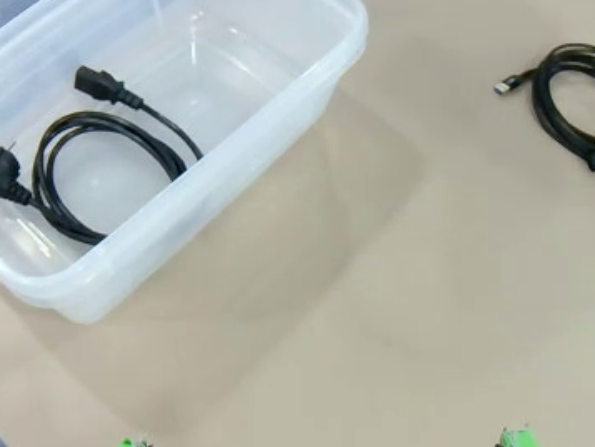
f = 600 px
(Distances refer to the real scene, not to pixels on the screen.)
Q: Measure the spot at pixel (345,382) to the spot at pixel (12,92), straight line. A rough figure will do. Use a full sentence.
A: The segment joining the spot at pixel (345,382) and the spot at pixel (12,92) has a length of 350 millimetres.
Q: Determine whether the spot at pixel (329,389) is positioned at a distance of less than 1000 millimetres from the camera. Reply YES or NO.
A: YES
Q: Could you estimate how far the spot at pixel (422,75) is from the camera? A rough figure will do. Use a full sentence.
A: The scene depth at the spot at pixel (422,75) is 584 millimetres.
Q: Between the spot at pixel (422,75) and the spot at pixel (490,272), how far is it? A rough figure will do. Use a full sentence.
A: Taking depth into account, the spot at pixel (490,272) and the spot at pixel (422,75) are 216 millimetres apart.
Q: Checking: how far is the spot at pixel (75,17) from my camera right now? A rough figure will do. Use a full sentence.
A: The spot at pixel (75,17) sits 457 millimetres from the camera.
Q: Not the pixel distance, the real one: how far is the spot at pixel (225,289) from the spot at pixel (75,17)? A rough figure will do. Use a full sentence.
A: The Euclidean distance from the spot at pixel (225,289) to the spot at pixel (75,17) measures 256 millimetres.
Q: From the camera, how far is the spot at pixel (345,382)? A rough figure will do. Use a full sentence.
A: The z-distance from the camera to the spot at pixel (345,382) is 429 millimetres.
